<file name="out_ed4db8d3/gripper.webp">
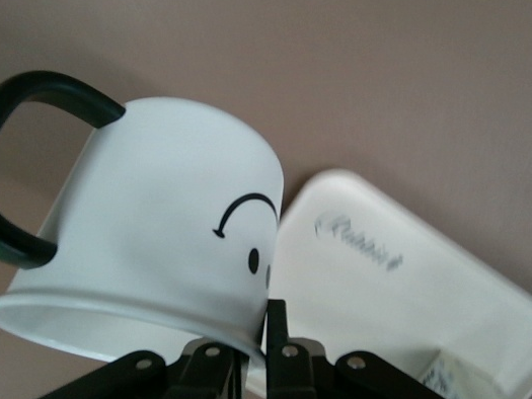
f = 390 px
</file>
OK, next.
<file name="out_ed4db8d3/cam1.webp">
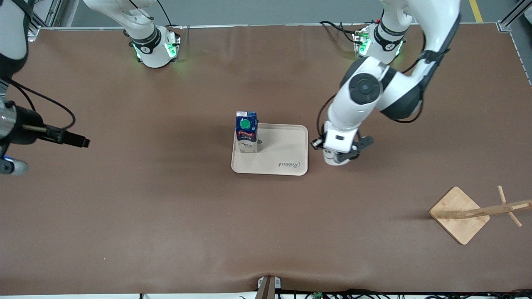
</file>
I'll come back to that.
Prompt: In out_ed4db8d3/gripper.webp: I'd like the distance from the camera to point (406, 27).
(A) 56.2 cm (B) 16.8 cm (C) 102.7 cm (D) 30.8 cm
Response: (D) 30.8 cm

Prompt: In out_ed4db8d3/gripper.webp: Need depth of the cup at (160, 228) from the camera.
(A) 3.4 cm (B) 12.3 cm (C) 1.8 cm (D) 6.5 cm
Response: (B) 12.3 cm

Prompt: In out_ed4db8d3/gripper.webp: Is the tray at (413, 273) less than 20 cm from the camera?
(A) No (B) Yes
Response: (A) No

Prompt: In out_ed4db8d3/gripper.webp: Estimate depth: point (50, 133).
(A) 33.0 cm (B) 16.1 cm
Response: (A) 33.0 cm

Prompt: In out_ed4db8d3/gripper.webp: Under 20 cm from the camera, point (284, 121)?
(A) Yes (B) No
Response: (B) No

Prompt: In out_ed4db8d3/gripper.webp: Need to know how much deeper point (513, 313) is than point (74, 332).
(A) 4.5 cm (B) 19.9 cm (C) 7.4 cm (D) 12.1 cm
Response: (B) 19.9 cm

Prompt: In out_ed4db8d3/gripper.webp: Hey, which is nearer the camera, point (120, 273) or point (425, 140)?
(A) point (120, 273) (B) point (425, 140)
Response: (A) point (120, 273)

